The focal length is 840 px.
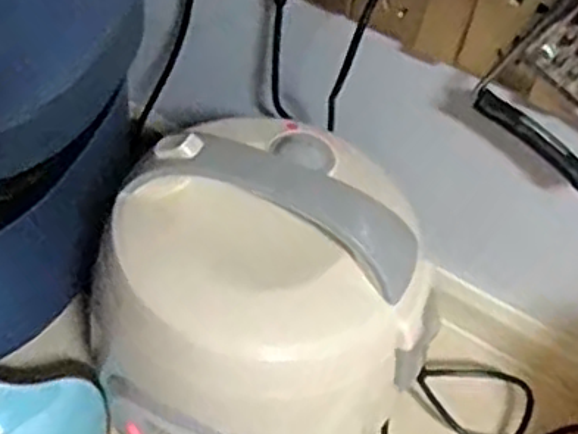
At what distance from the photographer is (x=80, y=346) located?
688 millimetres

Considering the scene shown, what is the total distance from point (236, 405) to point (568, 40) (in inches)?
11.94

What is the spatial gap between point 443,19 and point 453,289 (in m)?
0.223

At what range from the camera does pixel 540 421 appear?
70.0cm

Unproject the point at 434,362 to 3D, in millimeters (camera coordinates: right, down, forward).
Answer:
(116, 117, 699)

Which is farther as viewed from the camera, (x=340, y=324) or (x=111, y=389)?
(x=111, y=389)

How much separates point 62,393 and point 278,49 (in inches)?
12.26

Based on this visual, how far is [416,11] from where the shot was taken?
58.8 centimetres

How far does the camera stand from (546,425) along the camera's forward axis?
2.293 feet

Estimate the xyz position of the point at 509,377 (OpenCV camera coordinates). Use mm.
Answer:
(176, 128, 705)

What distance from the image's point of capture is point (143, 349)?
0.531 m

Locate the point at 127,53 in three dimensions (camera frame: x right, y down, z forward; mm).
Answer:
(-123, -124, 624)

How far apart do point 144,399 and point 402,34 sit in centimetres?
30.9

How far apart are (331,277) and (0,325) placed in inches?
10.50

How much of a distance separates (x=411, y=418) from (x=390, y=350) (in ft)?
0.581

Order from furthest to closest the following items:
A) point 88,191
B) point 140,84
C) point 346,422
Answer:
1. point 140,84
2. point 88,191
3. point 346,422

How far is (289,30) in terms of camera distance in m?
0.650

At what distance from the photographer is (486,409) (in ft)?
2.314

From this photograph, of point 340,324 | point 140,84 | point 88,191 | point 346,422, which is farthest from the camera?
point 140,84

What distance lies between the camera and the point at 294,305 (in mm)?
513

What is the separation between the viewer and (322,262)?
20.49 inches

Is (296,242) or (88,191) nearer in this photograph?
(296,242)

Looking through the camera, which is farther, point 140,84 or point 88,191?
point 140,84
